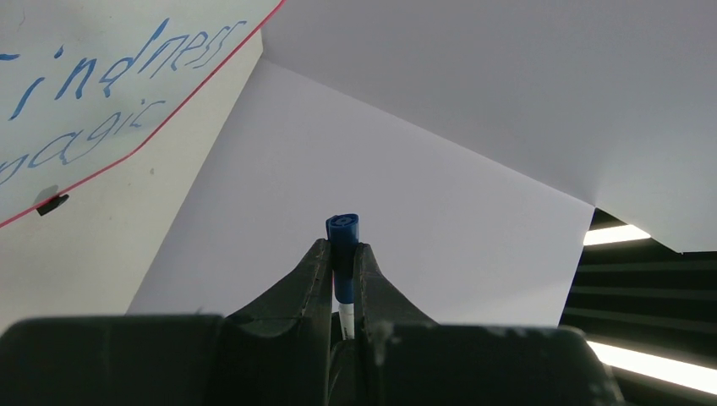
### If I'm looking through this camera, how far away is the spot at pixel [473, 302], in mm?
about 865 mm

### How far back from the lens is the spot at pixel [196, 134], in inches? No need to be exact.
about 27 in

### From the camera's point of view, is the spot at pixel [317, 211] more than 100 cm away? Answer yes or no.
no

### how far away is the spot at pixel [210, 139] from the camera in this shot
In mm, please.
about 750 mm

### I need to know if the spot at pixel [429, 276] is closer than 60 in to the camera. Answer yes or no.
yes

